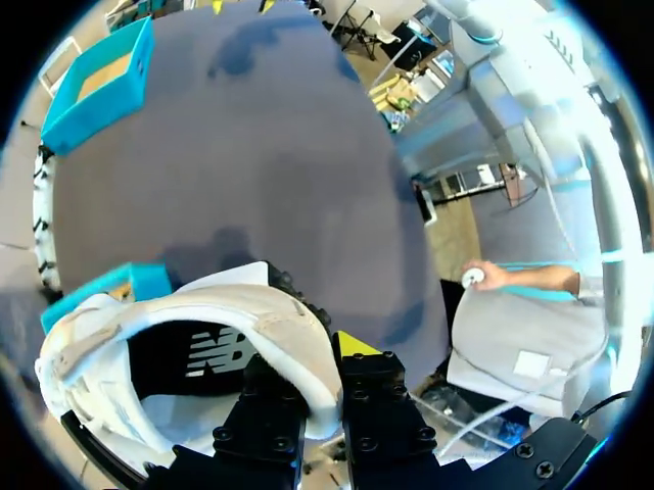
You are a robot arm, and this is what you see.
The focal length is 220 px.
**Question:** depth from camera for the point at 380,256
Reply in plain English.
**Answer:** Seen from the camera, the point at 380,256 lies at a depth of 0.510 m.

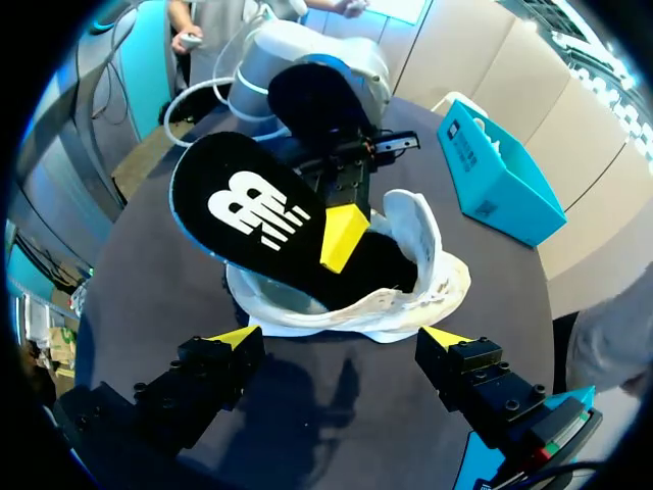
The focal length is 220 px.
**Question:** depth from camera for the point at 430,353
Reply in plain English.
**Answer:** Seen from the camera, the point at 430,353 lies at a depth of 0.093 m.

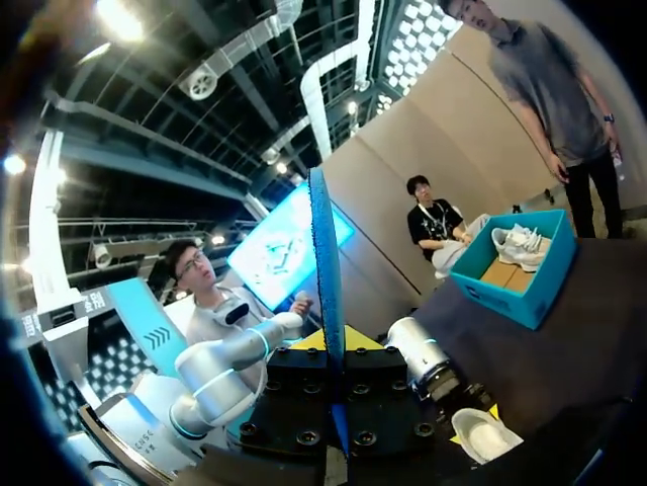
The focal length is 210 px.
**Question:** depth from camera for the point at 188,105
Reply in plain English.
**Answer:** Seen from the camera, the point at 188,105 lies at a depth of 3.205 m.

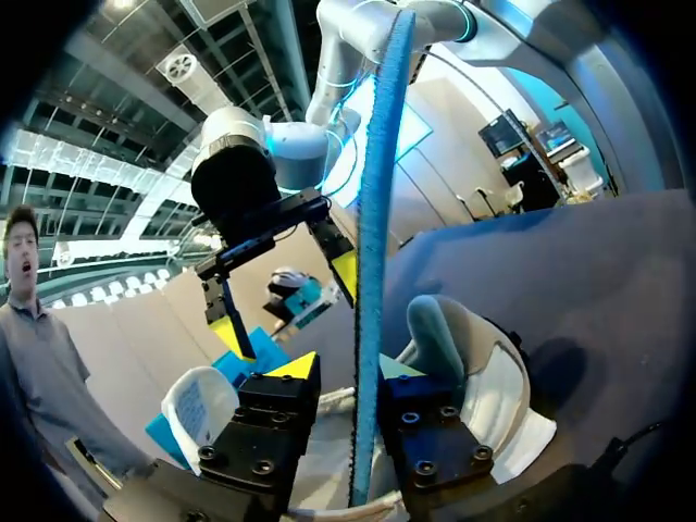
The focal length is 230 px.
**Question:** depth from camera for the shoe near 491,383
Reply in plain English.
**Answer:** Seen from the camera, the shoe near 491,383 lies at a depth of 0.073 m.

